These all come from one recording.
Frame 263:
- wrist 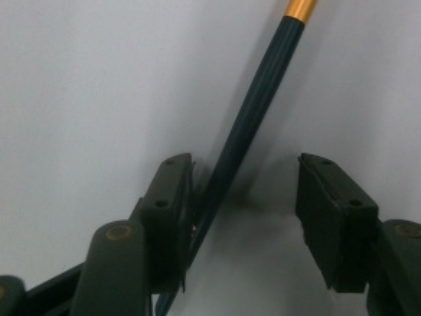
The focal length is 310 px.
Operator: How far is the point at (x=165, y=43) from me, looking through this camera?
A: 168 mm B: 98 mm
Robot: B
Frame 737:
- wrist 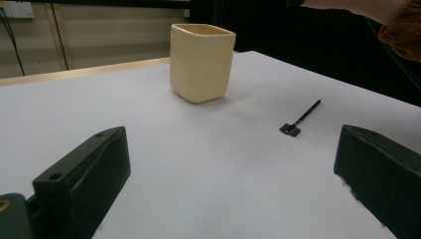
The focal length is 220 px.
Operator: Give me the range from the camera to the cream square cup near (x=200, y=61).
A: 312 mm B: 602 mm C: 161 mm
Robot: A
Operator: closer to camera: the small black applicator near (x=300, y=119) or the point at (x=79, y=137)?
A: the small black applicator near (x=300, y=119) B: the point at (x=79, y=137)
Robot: B
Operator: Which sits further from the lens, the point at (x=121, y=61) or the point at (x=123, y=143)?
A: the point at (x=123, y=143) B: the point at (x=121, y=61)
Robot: B
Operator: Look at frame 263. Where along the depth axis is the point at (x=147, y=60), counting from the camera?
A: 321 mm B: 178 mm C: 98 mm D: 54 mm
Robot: C
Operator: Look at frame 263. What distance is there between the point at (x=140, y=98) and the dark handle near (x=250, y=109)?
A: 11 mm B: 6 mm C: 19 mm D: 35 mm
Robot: D
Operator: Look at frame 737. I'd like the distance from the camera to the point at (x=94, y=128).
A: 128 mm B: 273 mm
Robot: B
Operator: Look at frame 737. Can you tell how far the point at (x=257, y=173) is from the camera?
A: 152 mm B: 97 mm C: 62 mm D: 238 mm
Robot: D
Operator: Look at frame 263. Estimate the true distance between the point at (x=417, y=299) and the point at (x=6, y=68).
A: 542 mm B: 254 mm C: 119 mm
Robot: C
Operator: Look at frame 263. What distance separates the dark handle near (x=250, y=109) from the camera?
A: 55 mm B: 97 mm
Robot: B
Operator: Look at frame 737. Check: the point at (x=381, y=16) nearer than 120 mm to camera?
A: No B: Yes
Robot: A
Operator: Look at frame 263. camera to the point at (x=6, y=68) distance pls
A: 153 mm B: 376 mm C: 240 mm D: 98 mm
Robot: D
